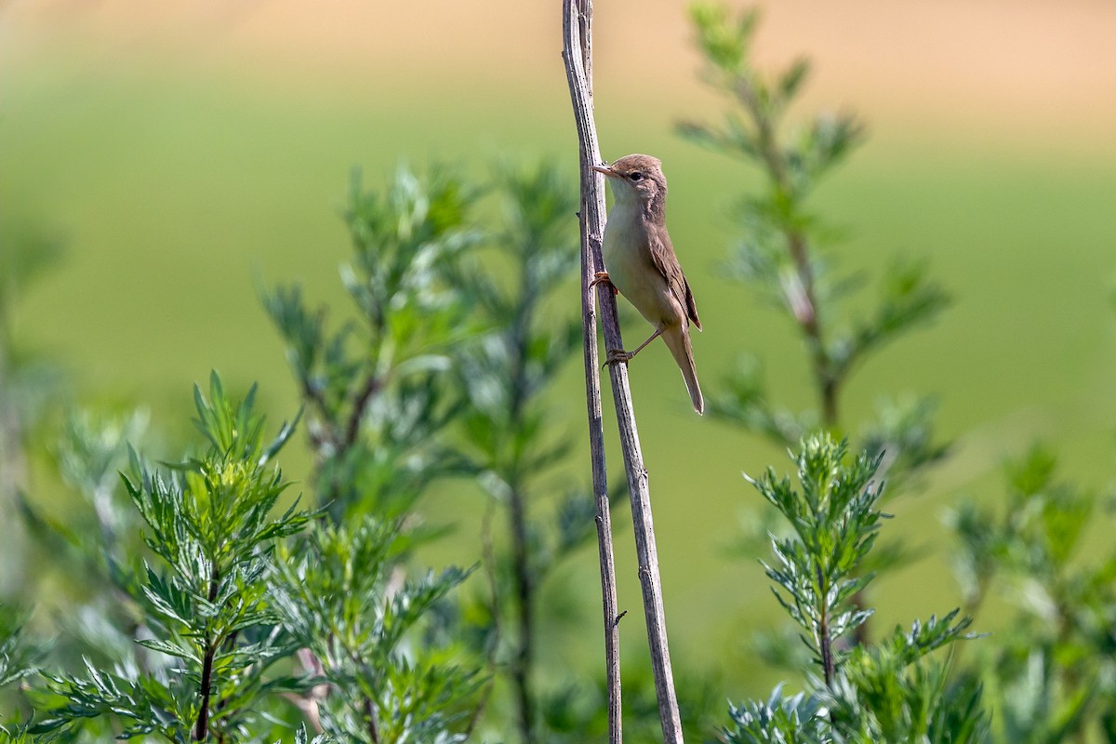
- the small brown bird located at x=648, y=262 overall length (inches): 4.8
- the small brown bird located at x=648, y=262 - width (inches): 1.5
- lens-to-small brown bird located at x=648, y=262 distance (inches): 28.3
